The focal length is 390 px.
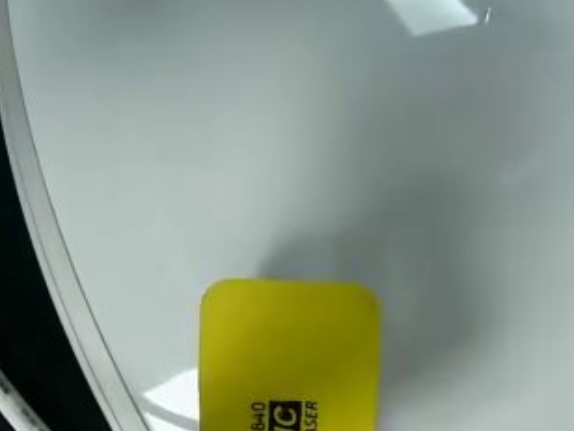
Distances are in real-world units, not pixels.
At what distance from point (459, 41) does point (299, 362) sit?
187 millimetres

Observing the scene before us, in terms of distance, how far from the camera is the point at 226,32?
0.611 ft

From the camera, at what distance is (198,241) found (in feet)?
0.544

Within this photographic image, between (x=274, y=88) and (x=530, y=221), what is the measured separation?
13.7 cm

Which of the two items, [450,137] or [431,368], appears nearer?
[431,368]

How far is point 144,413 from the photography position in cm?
15.1

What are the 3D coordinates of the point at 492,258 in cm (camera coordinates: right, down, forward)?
(9.5, 1.6, 16.3)

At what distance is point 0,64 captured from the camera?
19.0 cm

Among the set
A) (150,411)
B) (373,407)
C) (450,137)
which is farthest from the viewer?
(450,137)

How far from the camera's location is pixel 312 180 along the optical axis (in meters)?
0.170

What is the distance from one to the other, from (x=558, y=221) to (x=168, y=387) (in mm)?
205

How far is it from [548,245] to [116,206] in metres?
0.208

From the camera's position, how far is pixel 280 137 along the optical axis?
174mm

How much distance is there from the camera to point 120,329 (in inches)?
6.25

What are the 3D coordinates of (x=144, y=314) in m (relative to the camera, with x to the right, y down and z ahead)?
(-0.063, 0.041, 0.160)

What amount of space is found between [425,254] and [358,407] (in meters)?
0.093

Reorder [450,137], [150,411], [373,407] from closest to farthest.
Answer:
[373,407] → [150,411] → [450,137]

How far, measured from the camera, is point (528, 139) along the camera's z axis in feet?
0.573

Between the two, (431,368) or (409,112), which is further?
(409,112)

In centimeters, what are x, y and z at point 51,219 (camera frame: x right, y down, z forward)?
(-11.5, -0.3, 16.9)

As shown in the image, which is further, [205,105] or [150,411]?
[205,105]

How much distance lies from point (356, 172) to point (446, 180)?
4.2 centimetres

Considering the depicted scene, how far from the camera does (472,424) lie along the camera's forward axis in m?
0.148
